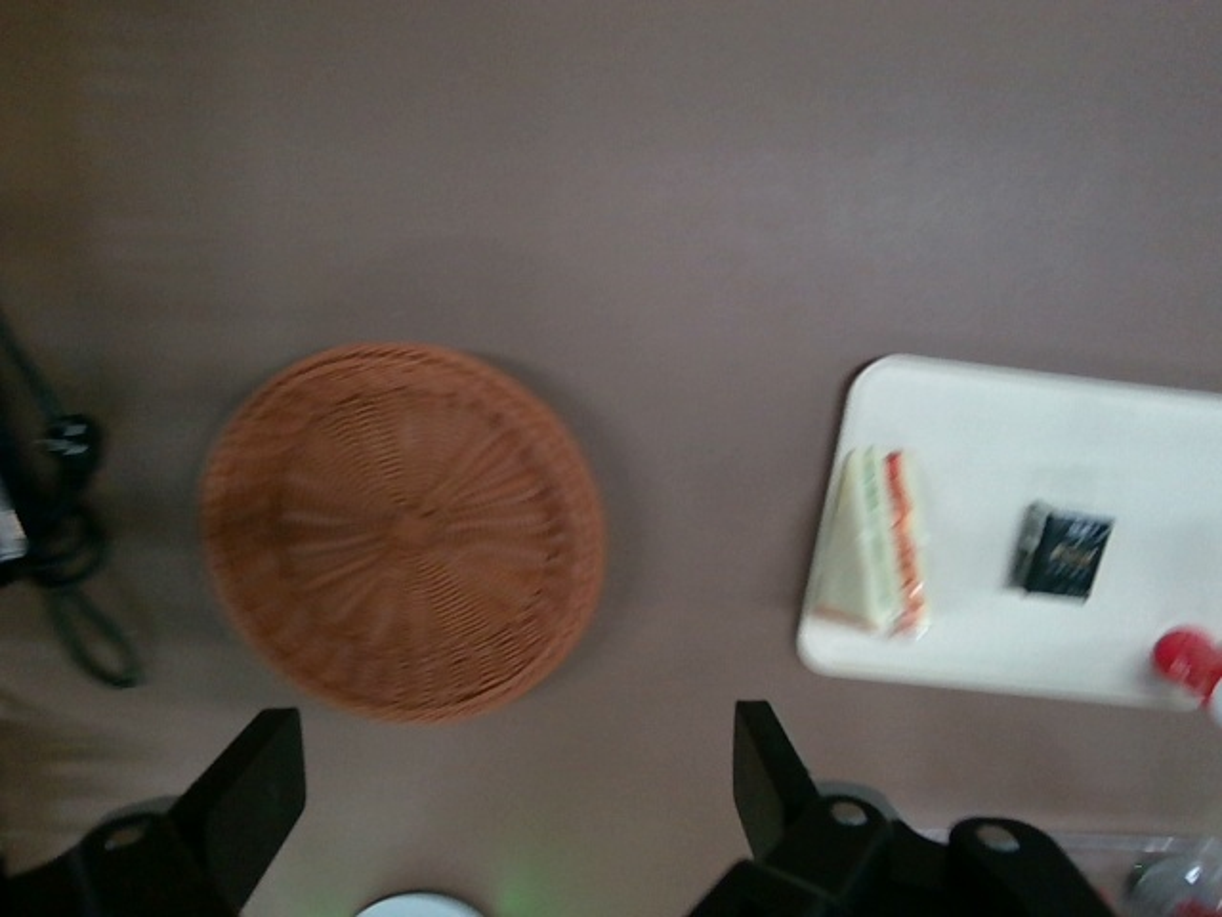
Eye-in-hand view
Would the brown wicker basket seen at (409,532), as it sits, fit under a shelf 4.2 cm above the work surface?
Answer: No
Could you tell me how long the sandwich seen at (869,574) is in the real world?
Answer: The true length of the sandwich seen at (869,574), not its pixel size, is 14.6 cm.
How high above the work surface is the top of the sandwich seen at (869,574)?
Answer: Measured up from the work surface, the highest point of the sandwich seen at (869,574) is at 3.0 cm.
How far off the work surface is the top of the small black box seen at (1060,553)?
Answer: Measured up from the work surface, the highest point of the small black box seen at (1060,553) is at 2.5 cm.
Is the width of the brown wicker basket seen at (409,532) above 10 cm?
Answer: Yes
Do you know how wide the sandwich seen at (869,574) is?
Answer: In reality, the sandwich seen at (869,574) is 7.2 cm wide.
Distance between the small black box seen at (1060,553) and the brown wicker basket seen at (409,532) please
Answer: A straight line from the small black box seen at (1060,553) to the brown wicker basket seen at (409,532) would be 51.2 cm long.
